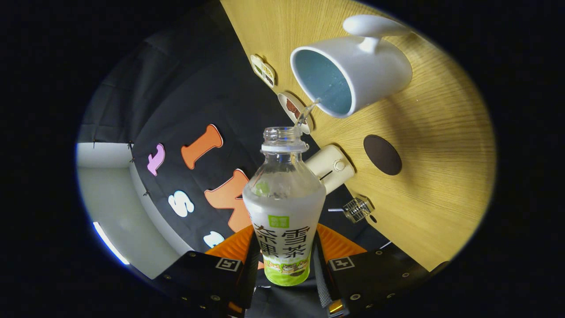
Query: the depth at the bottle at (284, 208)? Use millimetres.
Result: around 81 millimetres
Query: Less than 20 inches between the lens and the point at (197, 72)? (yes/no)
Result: no
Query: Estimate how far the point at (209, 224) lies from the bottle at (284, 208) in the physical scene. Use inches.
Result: around 36.4 inches
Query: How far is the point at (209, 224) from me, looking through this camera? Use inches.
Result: around 29.6 inches
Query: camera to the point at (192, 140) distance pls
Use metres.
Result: around 0.698 metres
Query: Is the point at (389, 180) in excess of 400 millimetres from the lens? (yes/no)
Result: no
